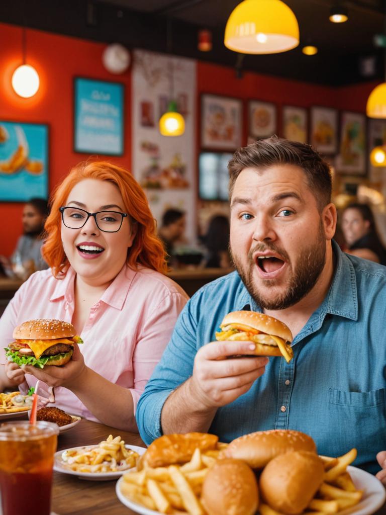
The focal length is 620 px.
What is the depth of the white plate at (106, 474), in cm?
140.8
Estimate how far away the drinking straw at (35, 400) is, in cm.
137.8
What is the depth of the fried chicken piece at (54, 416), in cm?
183.5
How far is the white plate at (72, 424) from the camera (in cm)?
177.5
